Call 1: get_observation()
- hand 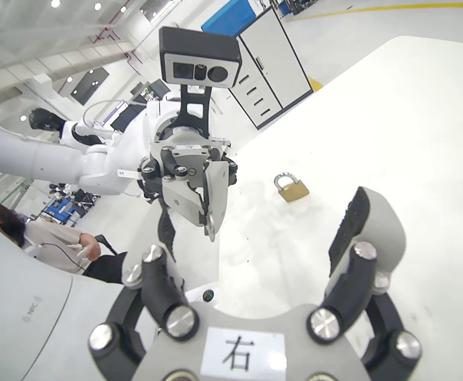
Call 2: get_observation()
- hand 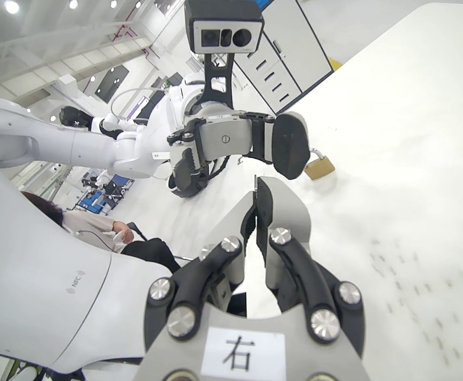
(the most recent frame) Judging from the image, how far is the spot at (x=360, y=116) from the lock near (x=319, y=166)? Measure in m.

0.13 m.

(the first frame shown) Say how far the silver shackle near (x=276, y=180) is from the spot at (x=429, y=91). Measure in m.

0.29 m.

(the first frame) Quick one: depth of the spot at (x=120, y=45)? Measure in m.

5.48 m.

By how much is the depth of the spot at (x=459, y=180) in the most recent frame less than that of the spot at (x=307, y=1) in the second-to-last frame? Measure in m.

4.27 m.

